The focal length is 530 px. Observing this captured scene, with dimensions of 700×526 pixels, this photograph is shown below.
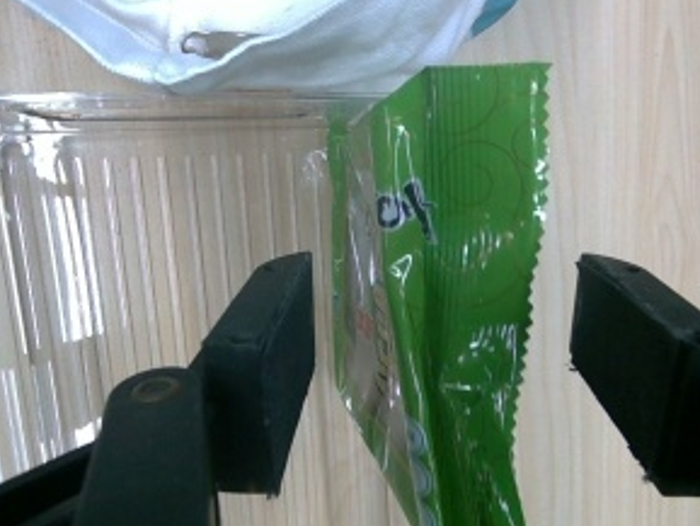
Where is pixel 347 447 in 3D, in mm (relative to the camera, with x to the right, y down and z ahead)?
(-1, 89, 255)

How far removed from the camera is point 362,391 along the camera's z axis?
0.177m

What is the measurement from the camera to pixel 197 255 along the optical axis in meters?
0.231

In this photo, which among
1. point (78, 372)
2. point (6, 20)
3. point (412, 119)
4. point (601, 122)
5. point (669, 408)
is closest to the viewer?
point (669, 408)

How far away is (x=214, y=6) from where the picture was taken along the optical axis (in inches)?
5.79

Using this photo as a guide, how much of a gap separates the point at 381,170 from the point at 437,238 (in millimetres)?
17

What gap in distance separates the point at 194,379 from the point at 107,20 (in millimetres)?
111

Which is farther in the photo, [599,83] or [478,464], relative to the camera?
[599,83]

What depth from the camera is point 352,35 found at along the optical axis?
0.135 m

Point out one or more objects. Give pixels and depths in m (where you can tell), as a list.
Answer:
- packet (444, 270): 0.099 m
- clear container (107, 212)

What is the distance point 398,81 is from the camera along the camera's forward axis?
0.532ft

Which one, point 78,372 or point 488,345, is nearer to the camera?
point 488,345

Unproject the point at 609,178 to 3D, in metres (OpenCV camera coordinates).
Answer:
(0.133, -0.043, 0.257)

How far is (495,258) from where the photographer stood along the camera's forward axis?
96 millimetres

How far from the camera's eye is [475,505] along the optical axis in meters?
0.100

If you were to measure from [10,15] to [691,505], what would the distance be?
418 millimetres

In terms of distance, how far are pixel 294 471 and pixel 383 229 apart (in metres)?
0.187

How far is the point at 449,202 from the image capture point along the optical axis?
97 millimetres
